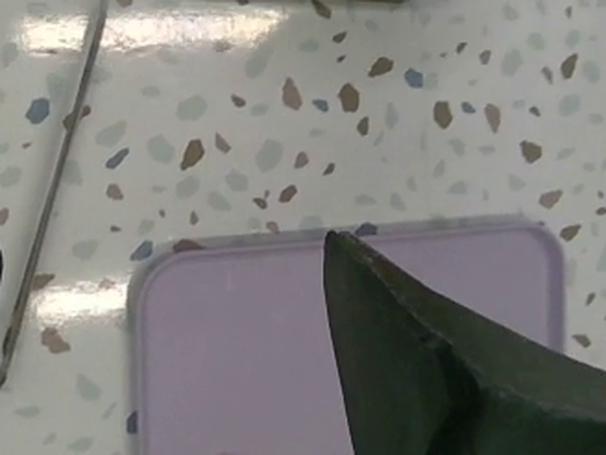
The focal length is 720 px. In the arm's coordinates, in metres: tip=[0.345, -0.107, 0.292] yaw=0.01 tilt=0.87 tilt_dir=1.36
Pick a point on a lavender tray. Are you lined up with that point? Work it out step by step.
Lavender tray: at (237, 376)
Spot straight below the gripper: (56, 163)
Gap right in the image ≈ 0.113 m
Gap up in the image ≈ -0.134 m
Image right, in the arm's axes = (cos(yaw), sin(yaw)) = (cos(0.01), sin(0.01)) = (1.000, 0.010)
Image up, in the arm's axes = (-sin(yaw), cos(yaw)) = (-0.010, 1.000)
Move = gap right × image right + gap up × image up = 0.113 × (1.000, 0.010) + (-0.134) × (-0.010, 1.000) = (0.114, -0.133) m
Goal = tip + move = (0.345, -0.107) + (0.114, -0.133) = (0.459, -0.240) m
Length of the move = √(0.114² + (-0.133)²) = 0.175 m
Lined up (within 0.02 m)? 0.175 ≥ 0.02, so no
